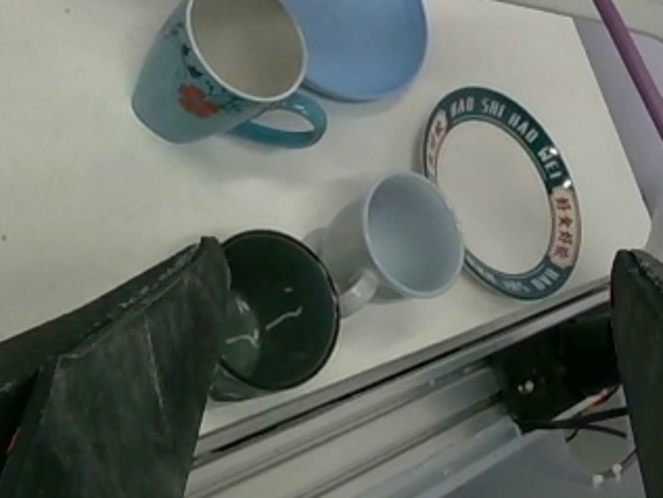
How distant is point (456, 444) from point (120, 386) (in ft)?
1.796

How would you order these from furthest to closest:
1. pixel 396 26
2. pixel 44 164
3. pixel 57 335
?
pixel 396 26, pixel 44 164, pixel 57 335

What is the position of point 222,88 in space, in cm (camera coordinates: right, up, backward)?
(-6.1, 9.1, -47.0)

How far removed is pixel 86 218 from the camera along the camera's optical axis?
51.3cm

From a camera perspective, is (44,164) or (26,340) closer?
(26,340)

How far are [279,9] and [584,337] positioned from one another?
377 millimetres

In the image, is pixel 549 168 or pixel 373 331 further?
pixel 549 168

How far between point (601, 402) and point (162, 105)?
462 millimetres

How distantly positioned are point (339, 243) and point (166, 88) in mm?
145

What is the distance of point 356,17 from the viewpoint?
69.4cm

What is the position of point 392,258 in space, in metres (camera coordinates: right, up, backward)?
(0.043, -0.006, -0.579)

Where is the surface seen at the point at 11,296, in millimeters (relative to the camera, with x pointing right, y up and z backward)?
(-172, -24, -477)

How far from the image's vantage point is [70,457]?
9.9 centimetres

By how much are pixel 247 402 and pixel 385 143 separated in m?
0.248

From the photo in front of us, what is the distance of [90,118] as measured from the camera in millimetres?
532

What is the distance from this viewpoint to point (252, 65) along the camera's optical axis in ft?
1.710

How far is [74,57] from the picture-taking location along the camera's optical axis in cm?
53.6

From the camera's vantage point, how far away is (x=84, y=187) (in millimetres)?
518

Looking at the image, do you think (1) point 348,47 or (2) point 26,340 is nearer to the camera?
(2) point 26,340

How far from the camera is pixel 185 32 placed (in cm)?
46.3

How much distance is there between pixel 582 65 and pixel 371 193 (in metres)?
0.494

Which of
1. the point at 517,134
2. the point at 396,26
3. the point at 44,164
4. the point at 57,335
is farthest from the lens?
the point at 517,134

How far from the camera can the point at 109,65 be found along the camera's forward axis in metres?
0.549
